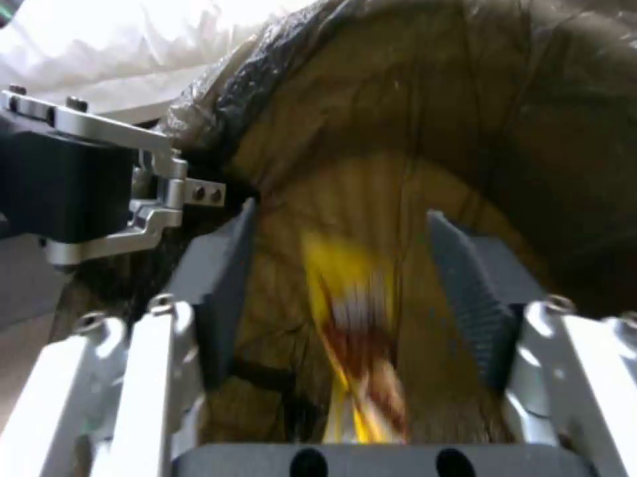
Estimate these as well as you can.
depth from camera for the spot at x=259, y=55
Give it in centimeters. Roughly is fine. I'd say 15 cm.
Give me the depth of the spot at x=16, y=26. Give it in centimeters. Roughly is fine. That's 55 cm.
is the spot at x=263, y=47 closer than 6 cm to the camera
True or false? False
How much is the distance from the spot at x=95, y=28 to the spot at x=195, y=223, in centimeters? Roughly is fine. That's roughly 62 cm.
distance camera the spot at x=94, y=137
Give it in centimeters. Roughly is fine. The camera is 11 cm from the spot at x=94, y=137.
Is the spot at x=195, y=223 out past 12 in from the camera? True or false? False
